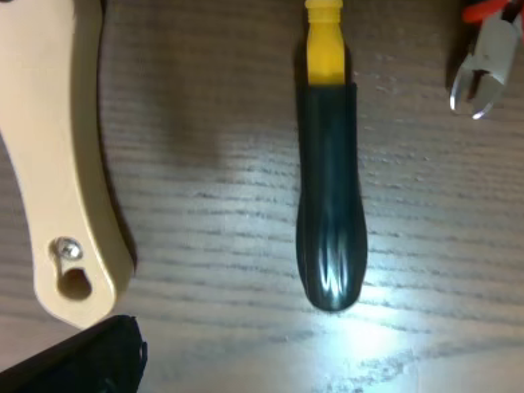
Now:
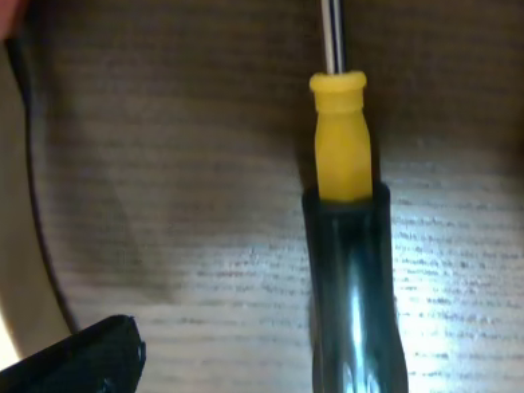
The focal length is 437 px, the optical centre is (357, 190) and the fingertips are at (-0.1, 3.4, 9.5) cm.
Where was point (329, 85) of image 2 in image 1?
[317, 2]
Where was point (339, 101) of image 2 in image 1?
[324, 14]
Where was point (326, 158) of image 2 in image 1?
[314, 56]
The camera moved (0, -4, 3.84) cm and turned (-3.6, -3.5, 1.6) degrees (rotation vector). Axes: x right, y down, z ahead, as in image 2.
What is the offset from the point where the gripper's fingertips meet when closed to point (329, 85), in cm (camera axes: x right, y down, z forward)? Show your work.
Same point in image 1: (317, 2)
Lens distortion: small
With the camera's turn undone = (317, 2) rotated by (3.6, 3.5, -1.6) degrees = (337, -30)
Parallax in y = -30 - 85 = -115 px
Pixels from centre = -30 - 190 = -220 px
Depth = (focal length · move down - pixels from centre · move ahead) / parallax = (437 · (-4) - (-220) · 3.84) / (-115) = (-1748 - (-844.8)) / (-115) = -903.2 / (-115) = 7.9 cm
Right of the camera = (x - centre x) · depth / focal length = (329 - 357) · 7.9 / 437 = -0.5 cm
Down from the camera = (y - centre y) · depth / focal length = (85 - 190) · 7.9 / 437 = -1.9 cm
Offset = (right, down, depth) - fingertips = (-0.5, -1.9, 7.9) - (-0.1, 3.4, 9.5) = (-0.4, -5.3, -1.6) cm
Between the fingers? no
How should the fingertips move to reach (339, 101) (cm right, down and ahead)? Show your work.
Same point in image 1: (324, 14)
Lens distortion: small
With the camera's turn undone = (324, 14) rotated by (3.6, 3.5, -1.6) degrees = (345, -18)
Parallax in y = -18 - 101 = -119 px
Pixels from centre = -18 - 190 = -208 px
Depth = (focal length · move down - pixels from centre · move ahead) / parallax = (437 · (-4) - (-208) · 3.84) / (-119) = (-1748 - (-798.72)) / (-119) = -949.28 / (-119) = 8.0 cm
Right of the camera = (x - centre x) · depth / focal length = (339 - 357) · 8.0 / 437 = -0.3 cm
Down from the camera = (y - centre y) · depth / focal length = (101 - 190) · 8.0 / 437 = -1.6 cm
Offset = (right, down, depth) - fingertips = (-0.3, -1.6, 8.0) - (-0.1, 3.4, 9.5) = (-0.2, -5.0, -1.5) cm
Between the fingers? no
